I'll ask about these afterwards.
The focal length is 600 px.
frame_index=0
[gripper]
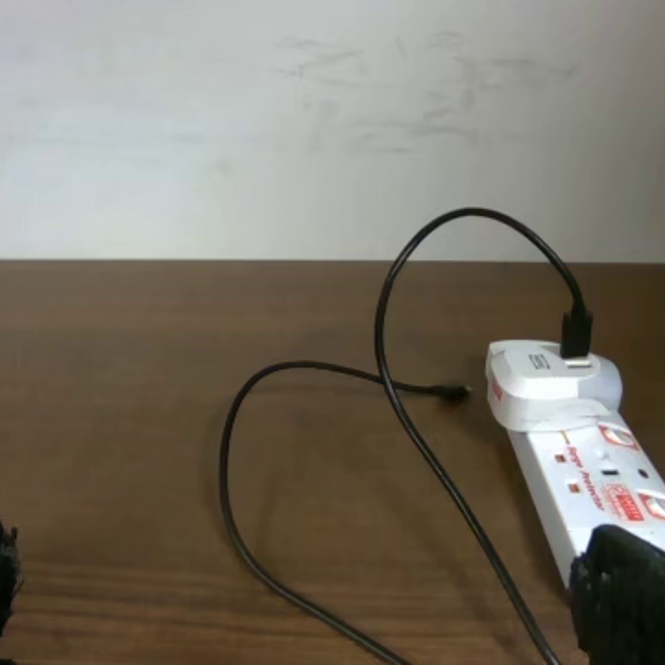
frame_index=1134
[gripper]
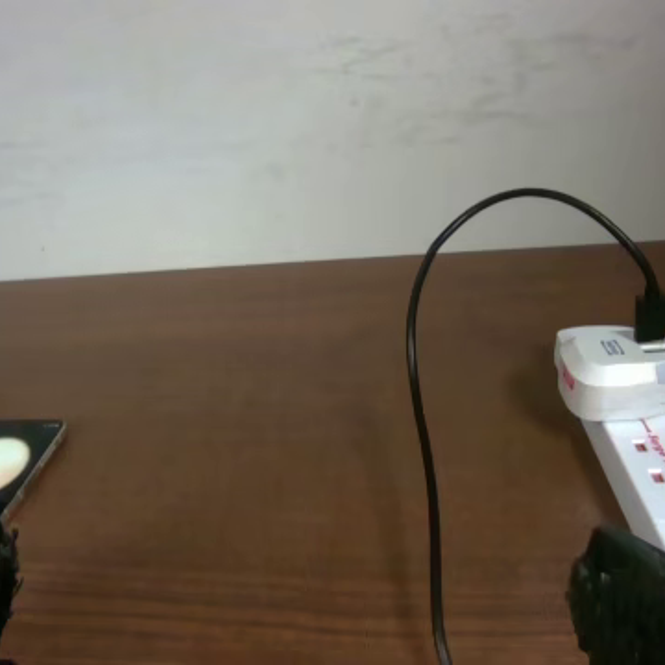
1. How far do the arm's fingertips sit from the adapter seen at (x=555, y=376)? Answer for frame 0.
27.9 centimetres
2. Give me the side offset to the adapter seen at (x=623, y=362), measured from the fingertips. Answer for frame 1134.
right: 17.1 centimetres
